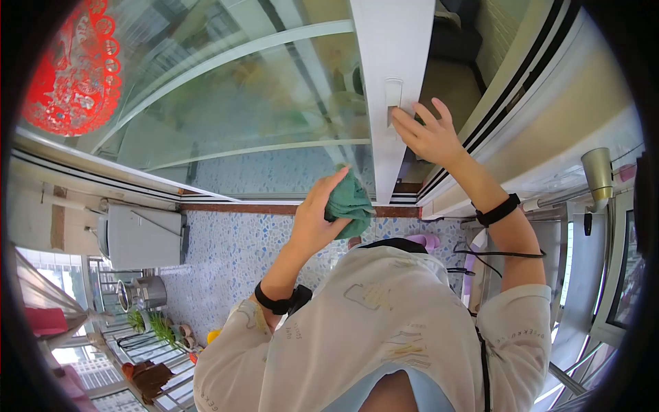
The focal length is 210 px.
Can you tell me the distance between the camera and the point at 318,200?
0.292 metres

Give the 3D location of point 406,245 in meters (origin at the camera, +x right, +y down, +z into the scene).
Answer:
(0.183, 0.096, 0.470)

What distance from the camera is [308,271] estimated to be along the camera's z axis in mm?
1429

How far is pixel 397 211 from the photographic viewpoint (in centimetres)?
137.2

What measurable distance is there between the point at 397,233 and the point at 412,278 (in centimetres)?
105.5

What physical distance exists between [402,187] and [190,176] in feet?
6.234

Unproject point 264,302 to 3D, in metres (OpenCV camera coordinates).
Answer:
(-0.116, 0.176, 0.343)

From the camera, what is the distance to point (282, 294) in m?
0.338

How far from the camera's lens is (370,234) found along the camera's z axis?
54.67 inches

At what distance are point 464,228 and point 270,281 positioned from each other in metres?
1.417

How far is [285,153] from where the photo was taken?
1.629m

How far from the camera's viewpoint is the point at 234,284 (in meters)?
1.580

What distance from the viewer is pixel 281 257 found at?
0.335 metres

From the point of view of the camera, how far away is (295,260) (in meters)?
0.319

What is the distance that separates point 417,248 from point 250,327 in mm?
399

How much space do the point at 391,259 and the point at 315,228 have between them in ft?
0.724

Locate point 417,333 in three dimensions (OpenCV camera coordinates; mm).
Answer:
(112, 162, 214)
